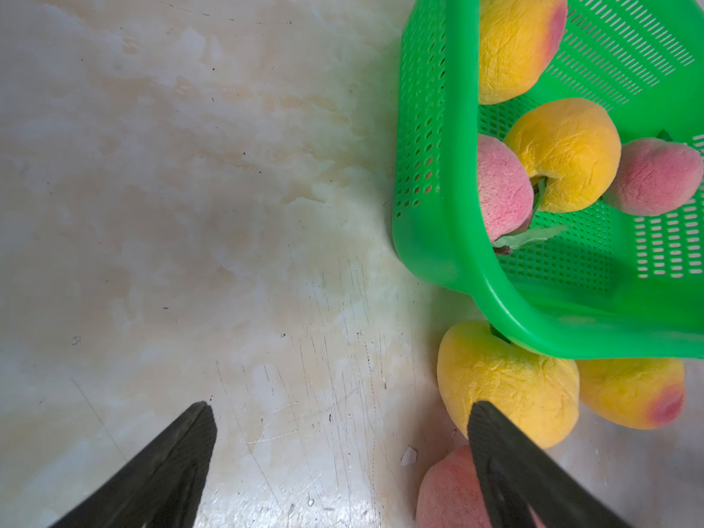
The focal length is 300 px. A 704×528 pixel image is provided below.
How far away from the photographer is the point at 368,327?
19.3 centimetres

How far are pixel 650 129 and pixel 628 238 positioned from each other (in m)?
0.115

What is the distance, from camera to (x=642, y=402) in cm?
22.8

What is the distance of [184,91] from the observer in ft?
0.503

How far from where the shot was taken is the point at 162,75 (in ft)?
0.489

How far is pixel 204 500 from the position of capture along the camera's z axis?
14.4 cm

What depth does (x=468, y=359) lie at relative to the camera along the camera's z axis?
171mm

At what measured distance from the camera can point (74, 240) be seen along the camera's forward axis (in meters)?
0.127

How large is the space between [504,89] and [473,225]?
15.6 centimetres

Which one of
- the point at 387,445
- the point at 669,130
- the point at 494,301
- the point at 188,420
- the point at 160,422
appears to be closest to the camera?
the point at 188,420

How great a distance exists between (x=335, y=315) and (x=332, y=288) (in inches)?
0.60

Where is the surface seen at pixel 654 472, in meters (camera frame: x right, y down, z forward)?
(0.321, 0.208, 0.337)

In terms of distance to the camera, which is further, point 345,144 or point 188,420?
point 345,144

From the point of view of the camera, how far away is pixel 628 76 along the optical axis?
299mm

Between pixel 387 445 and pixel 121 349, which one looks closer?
pixel 121 349

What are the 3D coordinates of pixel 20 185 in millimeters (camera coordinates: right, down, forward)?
(-144, -32, 120)

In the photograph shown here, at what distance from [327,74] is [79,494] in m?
0.246

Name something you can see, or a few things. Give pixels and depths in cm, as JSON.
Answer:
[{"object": "yellow peach", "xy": [507, 383], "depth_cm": 15.9}]
